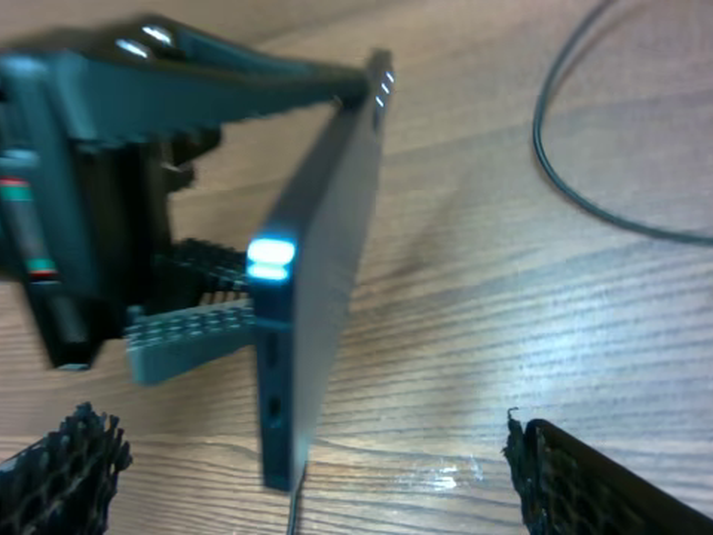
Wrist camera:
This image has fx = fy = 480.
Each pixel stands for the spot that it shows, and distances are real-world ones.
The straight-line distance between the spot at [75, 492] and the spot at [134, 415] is 35.6 cm.
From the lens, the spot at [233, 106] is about 12.3 cm away.
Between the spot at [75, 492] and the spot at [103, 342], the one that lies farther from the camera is the spot at [103, 342].
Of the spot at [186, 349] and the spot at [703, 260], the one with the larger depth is the spot at [703, 260].
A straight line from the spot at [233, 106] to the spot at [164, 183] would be 7.5 cm long.
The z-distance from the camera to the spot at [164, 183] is 18.3 cm.
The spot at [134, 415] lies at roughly 38.8 cm from the camera.
